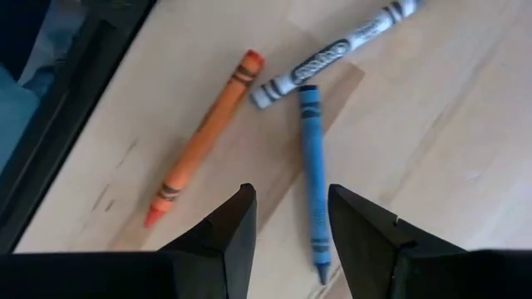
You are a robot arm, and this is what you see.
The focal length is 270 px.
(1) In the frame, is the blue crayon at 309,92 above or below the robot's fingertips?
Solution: above
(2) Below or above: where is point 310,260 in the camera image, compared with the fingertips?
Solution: below
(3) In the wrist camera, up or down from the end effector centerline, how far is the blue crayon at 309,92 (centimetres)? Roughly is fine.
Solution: up by 4
